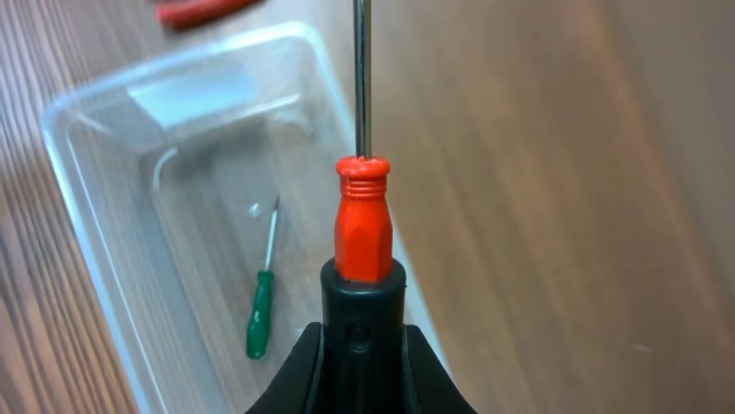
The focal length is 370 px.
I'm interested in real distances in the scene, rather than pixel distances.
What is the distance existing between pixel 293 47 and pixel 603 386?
422 millimetres

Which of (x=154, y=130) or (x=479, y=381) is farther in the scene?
(x=479, y=381)

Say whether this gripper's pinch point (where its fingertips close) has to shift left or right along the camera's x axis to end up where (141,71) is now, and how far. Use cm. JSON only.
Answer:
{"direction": "left", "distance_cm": 14.2}

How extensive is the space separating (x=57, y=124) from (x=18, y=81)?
13.8 centimetres

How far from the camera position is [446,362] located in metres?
0.346

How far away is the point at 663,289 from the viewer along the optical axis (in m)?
0.382

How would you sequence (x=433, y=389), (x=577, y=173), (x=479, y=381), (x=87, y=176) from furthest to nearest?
(x=577, y=173), (x=479, y=381), (x=87, y=176), (x=433, y=389)

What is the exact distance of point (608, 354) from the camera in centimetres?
36.9

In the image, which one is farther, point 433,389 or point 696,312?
point 696,312

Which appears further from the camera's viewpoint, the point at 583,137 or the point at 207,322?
the point at 583,137

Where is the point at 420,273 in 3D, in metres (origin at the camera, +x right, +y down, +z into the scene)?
(0.053, 0.063, 0.349)

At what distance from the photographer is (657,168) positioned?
39.1 centimetres

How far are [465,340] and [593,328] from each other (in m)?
0.134

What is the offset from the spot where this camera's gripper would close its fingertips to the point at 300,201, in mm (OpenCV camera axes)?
(-58, -38, 243)

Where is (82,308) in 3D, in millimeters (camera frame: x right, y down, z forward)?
(-236, 86, 308)

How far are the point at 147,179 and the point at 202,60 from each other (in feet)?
0.443

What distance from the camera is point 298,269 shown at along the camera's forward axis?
13.14 inches

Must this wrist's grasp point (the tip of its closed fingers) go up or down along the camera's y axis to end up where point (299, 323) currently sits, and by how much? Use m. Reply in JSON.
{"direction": "down", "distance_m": 0.070}

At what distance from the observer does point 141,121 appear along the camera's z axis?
32.4cm

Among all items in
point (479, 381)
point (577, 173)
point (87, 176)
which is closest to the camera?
point (87, 176)

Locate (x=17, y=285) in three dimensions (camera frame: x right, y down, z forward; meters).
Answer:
(-0.284, 0.066, 0.303)

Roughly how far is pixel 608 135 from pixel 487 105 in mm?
135

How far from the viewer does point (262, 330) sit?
1.026 feet

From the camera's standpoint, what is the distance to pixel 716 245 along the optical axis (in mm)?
386

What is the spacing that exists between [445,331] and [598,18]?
0.365m

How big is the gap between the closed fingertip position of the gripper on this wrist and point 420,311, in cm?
26.4

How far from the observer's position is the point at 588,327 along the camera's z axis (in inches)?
14.48
